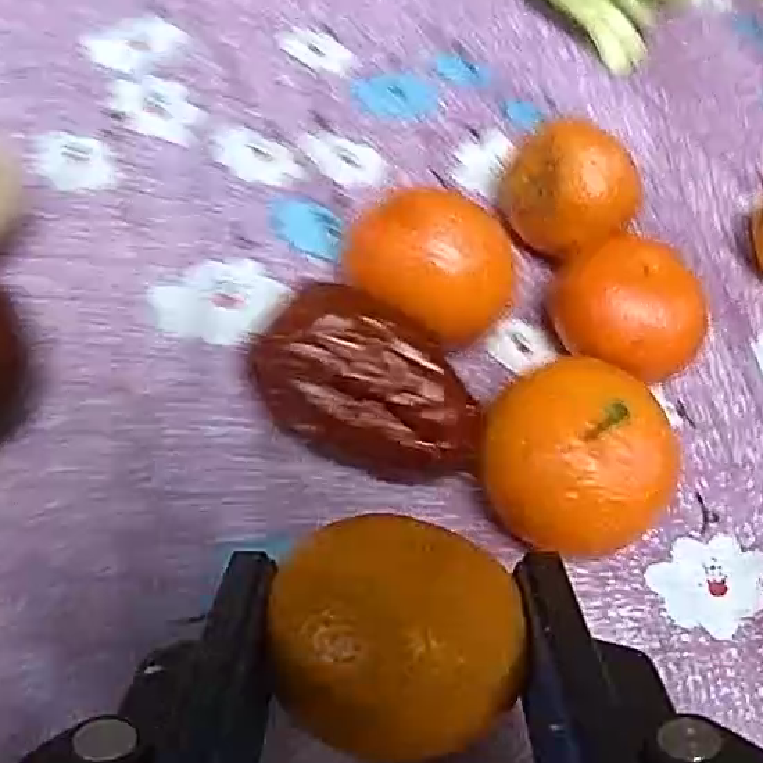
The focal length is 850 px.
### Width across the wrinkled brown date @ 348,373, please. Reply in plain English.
The real width of the wrinkled brown date @ 348,373 is roughly 2.7 cm.

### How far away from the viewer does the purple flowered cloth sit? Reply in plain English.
Looking through the camera, the purple flowered cloth is about 21.9 cm away.

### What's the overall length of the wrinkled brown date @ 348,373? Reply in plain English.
Taking its longest dimension, the wrinkled brown date @ 348,373 measures about 4.2 cm.

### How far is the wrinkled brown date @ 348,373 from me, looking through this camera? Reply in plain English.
The scene depth at the wrinkled brown date @ 348,373 is 14.4 cm.

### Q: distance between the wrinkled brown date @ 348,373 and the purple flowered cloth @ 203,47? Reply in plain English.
The real-world distance between the wrinkled brown date @ 348,373 and the purple flowered cloth @ 203,47 is approximately 12.3 cm.

